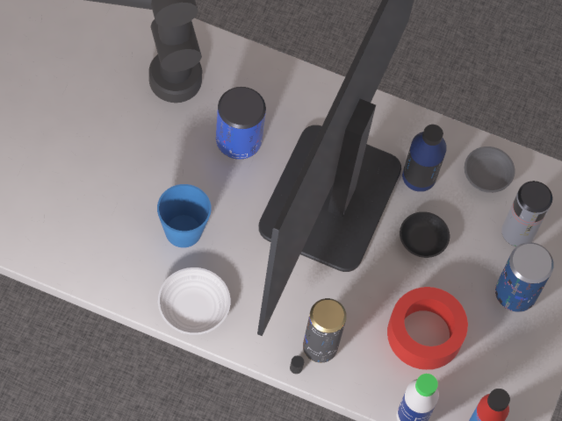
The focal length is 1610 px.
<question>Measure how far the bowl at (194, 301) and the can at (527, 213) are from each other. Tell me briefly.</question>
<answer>About 0.52 m.</answer>
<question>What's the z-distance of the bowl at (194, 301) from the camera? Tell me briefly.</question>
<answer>2.43 m, roughly.</answer>
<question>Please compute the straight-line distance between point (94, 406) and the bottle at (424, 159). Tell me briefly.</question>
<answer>About 1.05 m apart.</answer>
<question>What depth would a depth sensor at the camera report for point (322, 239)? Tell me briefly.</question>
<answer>It's roughly 2.49 m from the lens.</answer>
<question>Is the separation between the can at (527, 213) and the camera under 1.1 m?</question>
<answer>No</answer>
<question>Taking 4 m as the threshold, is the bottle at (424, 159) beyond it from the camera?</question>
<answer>No</answer>
